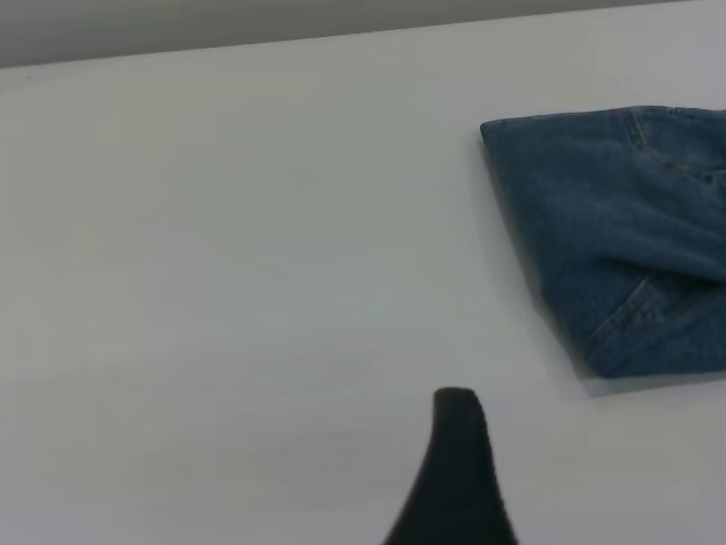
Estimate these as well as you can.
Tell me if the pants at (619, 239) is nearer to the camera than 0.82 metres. Yes.
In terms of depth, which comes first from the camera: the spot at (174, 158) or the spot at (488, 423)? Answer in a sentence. The spot at (488, 423) is closest.
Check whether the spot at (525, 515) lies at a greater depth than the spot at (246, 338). No.
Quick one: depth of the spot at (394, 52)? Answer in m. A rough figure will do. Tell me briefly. Maybe 0.70 metres.
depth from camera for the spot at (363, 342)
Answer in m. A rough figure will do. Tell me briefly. Maybe 0.50 metres.
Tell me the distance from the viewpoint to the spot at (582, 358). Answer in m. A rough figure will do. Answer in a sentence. Its depth is about 0.50 metres.
